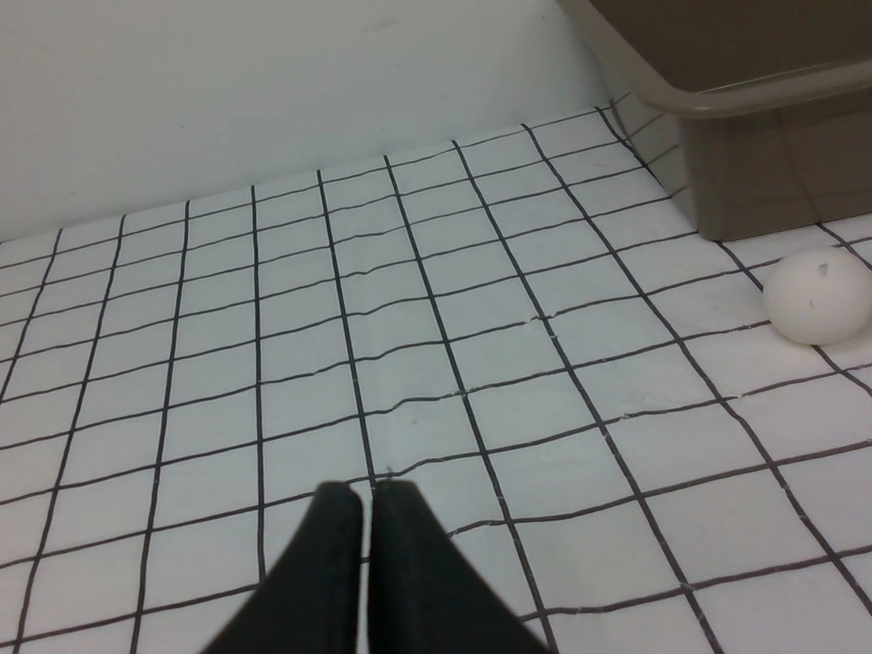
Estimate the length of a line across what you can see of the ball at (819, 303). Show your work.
Real size ≈ 4.0 cm
Edge pixels: (819, 249), (819, 344)
Apparent size = 344 − 249 = 95 px
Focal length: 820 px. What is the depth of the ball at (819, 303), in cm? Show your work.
Distance from the camera = focal length × real size / apparent size = 820 × 4.0 / 95 = 34.5 cm
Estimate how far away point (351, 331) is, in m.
0.432
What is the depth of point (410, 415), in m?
0.371
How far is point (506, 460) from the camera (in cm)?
33.7
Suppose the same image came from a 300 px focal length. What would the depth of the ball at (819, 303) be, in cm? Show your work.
Distance from the camera = focal length × real size / apparent size = 300 × 4.0 / 95 = 12.6 cm
